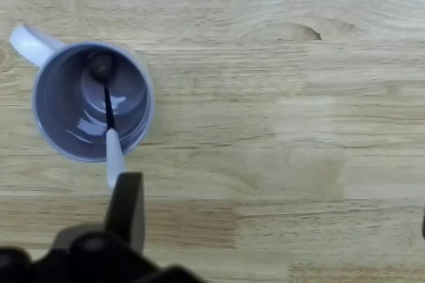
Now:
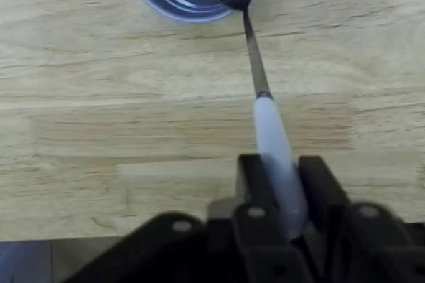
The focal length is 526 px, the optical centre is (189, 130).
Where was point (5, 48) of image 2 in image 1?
out of view
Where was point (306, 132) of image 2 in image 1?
[197, 231]
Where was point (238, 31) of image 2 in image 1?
[144, 142]
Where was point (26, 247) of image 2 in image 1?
out of view
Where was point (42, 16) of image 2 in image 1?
out of view
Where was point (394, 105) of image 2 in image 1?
[271, 214]
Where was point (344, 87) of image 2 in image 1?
[231, 196]
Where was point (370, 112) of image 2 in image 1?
[251, 218]
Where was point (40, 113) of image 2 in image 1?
out of view
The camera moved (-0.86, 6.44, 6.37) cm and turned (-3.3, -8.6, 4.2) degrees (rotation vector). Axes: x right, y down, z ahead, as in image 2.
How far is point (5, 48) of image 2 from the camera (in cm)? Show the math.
In image 1: out of view, so can't triangulate
Estimated depth ≈ 46.0 cm
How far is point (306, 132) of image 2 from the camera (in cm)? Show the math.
In image 1: (197, 231)
Lens distortion: small
With the camera's turn undone = (197, 231) rotated by (3.3, 8.6, -4.2) degrees = (283, 197)
Shift in y = 197 − 132 = 65 px
Pixels from centre = 197 − 130 = 67 px
Depth = (focal length × move down − pixels from centre × move ahead) / shift = (526 × 6.44 − 67 × 6.37) / 65 = (3387.44 − 426.79) / 65 = 2960.65 / 65 = 45.5 cm
